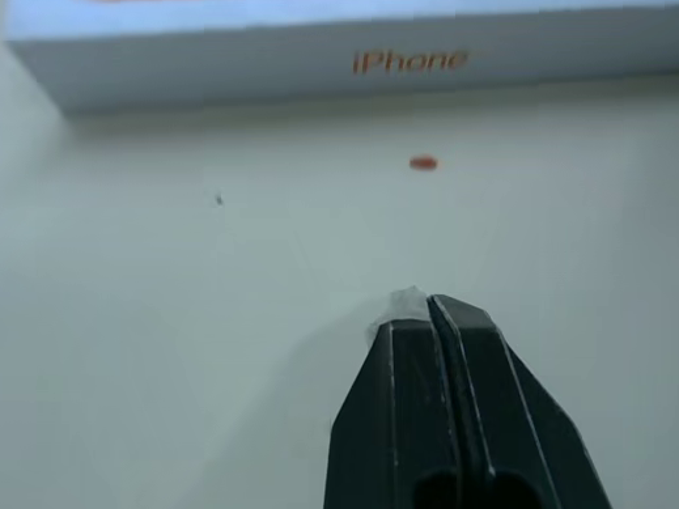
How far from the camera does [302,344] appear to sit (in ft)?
0.361

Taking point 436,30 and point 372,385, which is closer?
point 372,385

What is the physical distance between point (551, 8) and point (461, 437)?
105 mm

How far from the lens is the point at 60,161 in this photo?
131 mm

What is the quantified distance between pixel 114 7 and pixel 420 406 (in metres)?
0.110

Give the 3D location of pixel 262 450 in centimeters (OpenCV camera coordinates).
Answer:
(-1.5, 3.9, 10.1)

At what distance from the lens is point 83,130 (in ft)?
0.443

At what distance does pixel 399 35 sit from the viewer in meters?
0.123

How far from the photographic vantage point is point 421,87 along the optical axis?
138 mm

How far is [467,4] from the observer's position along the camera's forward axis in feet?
0.392

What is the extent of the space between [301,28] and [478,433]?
0.318 ft

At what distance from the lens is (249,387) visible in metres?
0.107

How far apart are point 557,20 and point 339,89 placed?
56 mm

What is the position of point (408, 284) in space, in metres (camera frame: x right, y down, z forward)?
(0.015, 0.007, 0.115)

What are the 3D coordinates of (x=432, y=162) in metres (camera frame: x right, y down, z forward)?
(0.023, -0.023, 0.130)

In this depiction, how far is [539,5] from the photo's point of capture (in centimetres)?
11.9

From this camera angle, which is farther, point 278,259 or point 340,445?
point 278,259

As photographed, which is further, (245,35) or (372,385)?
(245,35)

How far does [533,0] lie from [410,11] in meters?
0.030

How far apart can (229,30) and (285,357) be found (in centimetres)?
7.3

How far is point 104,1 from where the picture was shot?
0.119 metres
